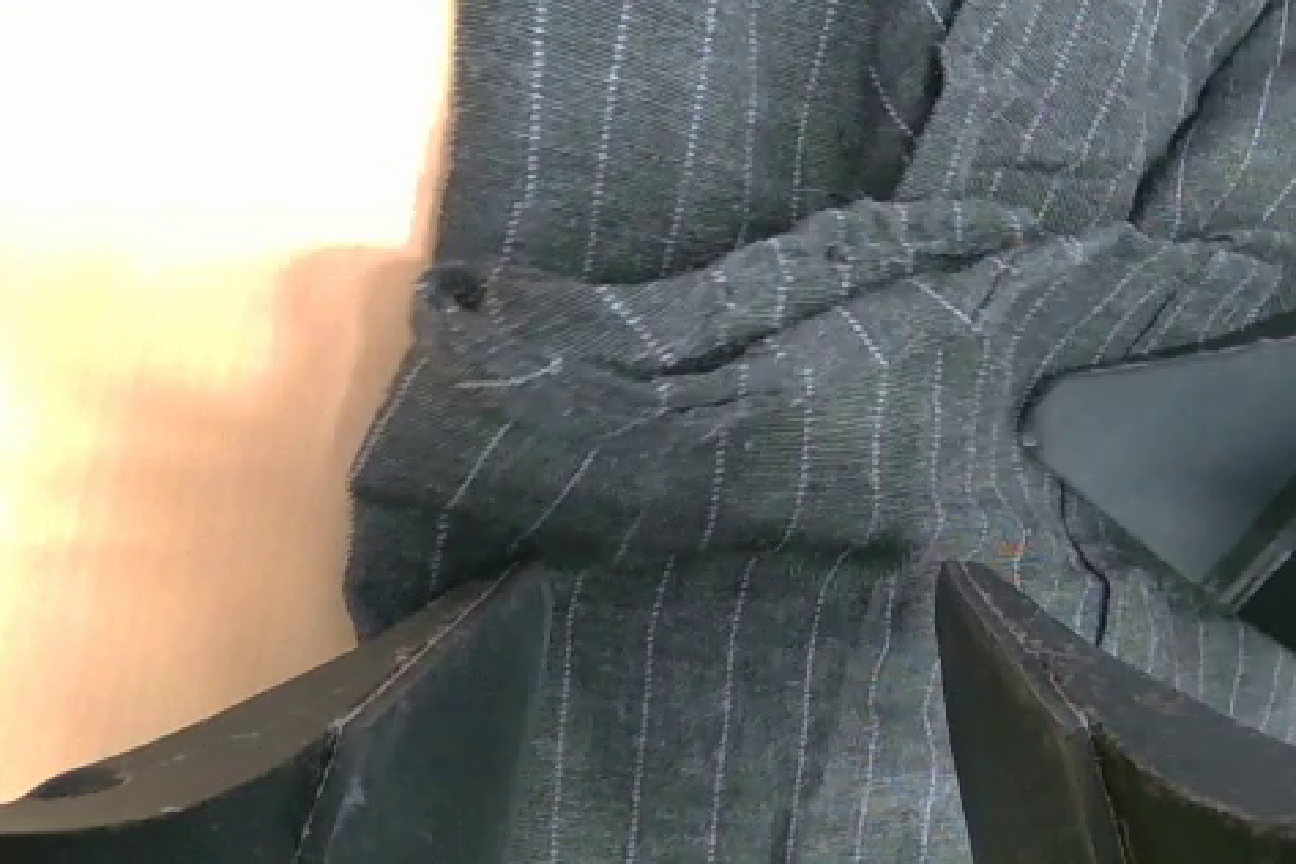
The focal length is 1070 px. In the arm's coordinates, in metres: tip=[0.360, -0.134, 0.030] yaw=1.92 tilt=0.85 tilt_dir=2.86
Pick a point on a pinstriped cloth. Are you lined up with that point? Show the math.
Pinstriped cloth: at (876, 110)
Where the gripper would land, going straight down: (666, 545)
Error right in the picture ≈ 0.033 m
Error up in the picture ≈ 0.065 m
Picture right, in the arm's axes = (cos(yaw), sin(yaw)) = (cos(1.92), sin(1.92)) = (-0.342, 0.940)
Picture up, in the arm's axes = (-sin(yaw), cos(yaw)) = (-0.940, -0.342)
Move = error right × picture right + error up × picture up = 0.033 × (-0.342, 0.940) + 0.065 × (-0.940, -0.342) = (-0.072, 0.009) m
Target = tip + move = (0.360, -0.134) + (-0.072, 0.009) = (0.288, -0.125) m
Length of the move = √((-0.072)² + 0.009²) = 0.073 m
Lined up (within 0.02 m)? 0.073 ≥ 0.02, so no
